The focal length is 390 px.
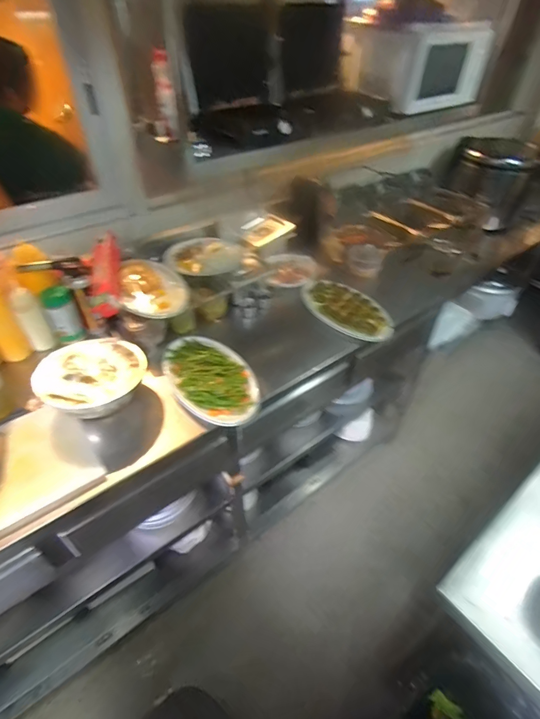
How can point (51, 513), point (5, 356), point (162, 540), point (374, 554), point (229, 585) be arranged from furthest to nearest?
point (374, 554) → point (229, 585) → point (162, 540) → point (5, 356) → point (51, 513)

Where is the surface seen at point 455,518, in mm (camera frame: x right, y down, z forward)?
(816, 698, 1716)

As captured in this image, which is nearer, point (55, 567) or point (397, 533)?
point (55, 567)

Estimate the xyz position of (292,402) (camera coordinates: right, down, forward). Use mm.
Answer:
(65, 120, 1098)

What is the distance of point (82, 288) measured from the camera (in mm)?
1041

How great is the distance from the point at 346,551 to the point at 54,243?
5.160 ft

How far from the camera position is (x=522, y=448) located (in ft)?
5.896

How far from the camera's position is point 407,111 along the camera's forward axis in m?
1.397

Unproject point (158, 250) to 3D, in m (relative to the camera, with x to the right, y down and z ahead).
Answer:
(-0.367, -0.361, 1.289)

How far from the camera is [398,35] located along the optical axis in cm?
134.8

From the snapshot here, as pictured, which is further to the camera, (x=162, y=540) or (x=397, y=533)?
(x=397, y=533)

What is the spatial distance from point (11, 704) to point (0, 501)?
812mm

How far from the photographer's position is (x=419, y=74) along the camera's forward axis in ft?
4.238

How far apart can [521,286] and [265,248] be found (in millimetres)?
1826

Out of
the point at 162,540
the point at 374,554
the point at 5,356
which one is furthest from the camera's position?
the point at 374,554

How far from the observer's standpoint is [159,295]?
1.086 m

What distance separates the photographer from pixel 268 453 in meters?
1.373

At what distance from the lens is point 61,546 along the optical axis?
0.802 m

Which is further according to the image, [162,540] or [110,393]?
[162,540]

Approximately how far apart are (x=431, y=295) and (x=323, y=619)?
1201 mm

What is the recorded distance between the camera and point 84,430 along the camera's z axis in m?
0.926

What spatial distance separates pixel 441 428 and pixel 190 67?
1.745 meters

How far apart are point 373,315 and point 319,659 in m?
1.107
